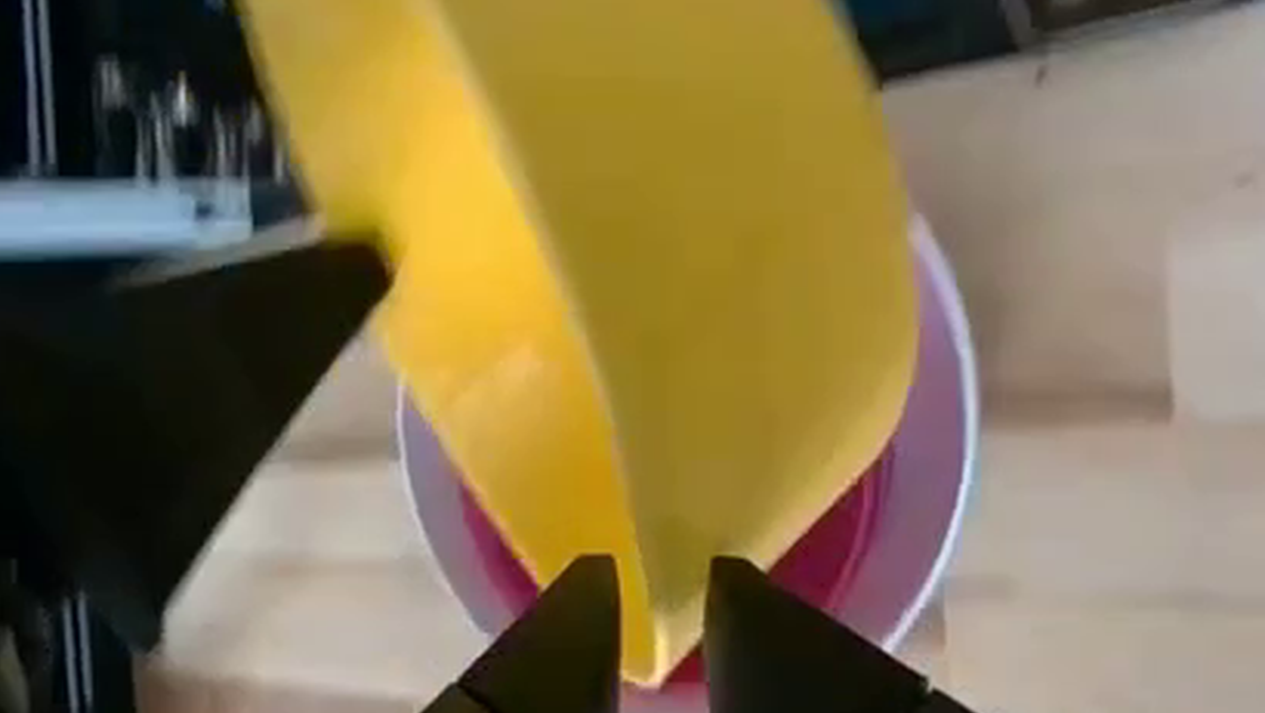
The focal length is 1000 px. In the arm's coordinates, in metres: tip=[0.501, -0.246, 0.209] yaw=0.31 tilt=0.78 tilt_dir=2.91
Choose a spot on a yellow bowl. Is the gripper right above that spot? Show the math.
Yellow bowl: pixel (587, 208)
Going straight down, the gripper lands at: (686, 608)
Gap right in the picture ≈ 0.005 m, after correcting for the viewing angle (in raw pixels, the point is left of the landing spot)
Gap up in the picture ≈ 0.039 m
Picture right, in the arm's axes = (cos(yaw), sin(yaw)) = (cos(0.31), sin(0.31)) = (0.952, 0.305)
Picture up, in the arm's axes = (-sin(yaw), cos(yaw)) = (-0.305, 0.952)
Move = gap right × picture right + gap up × picture up = 0.005 × (0.952, 0.305) + 0.039 × (-0.305, 0.952) = (-0.007, 0.039) m
New position = tip + move = (0.501, -0.246) + (-0.007, 0.039) = (0.494, -0.207) m
Length of the move = √((-0.007)² + 0.039²) = 0.040 m
Lined up (within 0.02 m)? 0.040 ≥ 0.02, so no
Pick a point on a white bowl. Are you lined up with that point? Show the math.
White bowl: pixel (945, 455)
Going straight down, the gripper lands at: (686, 608)
Gap right in the picture ≈ -0.017 m, after correcting for the viewing angle (in raw pixels, the point is right of the landing spot)
Gap up in the picture ≈ 0.017 m
Picture right, in the arm's axes = (cos(yaw), sin(yaw)) = (cos(0.31), sin(0.31)) = (0.952, 0.305)
Picture up, in the arm's axes = (-sin(yaw), cos(yaw)) = (-0.305, 0.952)
Move = gap right × picture right + gap up × picture up = -0.017 × (0.952, 0.305) + 0.017 × (-0.305, 0.952) = (-0.021, 0.011) m
New position = tip + move = (0.501, -0.246) + (-0.021, 0.011) = (0.480, -0.235) m
Length of the move = √((-0.021)² + 0.011²) = 0.024 m
Lined up (within 0.02 m)? 0.024 ≥ 0.02, so no
